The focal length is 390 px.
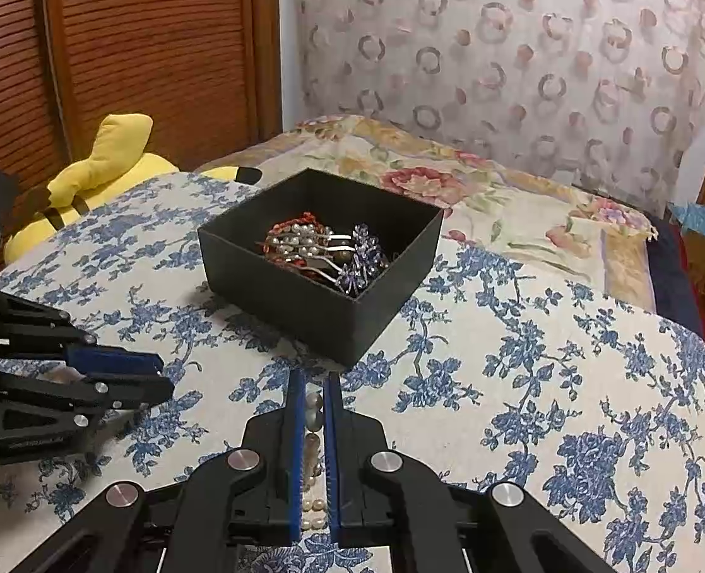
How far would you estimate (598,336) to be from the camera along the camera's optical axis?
0.264 metres

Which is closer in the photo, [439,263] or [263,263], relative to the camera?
[263,263]

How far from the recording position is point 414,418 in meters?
0.210

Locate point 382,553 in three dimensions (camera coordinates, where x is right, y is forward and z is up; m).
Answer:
(0.017, 0.149, -0.123)

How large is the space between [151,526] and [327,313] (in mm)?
162

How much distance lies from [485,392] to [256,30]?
1.353m

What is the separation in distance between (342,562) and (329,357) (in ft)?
0.412

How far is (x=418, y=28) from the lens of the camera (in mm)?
1670

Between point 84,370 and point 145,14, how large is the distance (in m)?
1.008

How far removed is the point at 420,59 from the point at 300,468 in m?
2.119

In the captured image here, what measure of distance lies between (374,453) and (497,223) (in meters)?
0.984

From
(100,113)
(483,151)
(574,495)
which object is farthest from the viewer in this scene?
(483,151)

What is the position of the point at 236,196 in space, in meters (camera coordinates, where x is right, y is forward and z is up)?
(-0.127, 0.409, 0.100)

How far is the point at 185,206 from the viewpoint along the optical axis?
1.284 ft

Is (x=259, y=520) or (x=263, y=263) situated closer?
(x=259, y=520)

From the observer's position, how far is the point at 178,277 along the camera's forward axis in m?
0.295

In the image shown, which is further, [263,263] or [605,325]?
[605,325]

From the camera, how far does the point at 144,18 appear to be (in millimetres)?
726

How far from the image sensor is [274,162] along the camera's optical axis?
1.076 metres

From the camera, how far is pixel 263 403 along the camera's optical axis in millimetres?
212

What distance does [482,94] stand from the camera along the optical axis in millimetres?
1741

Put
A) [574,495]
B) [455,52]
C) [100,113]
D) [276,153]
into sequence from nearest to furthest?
[574,495]
[100,113]
[276,153]
[455,52]

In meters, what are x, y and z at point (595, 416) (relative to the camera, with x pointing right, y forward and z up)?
(0.160, 0.207, -0.083)
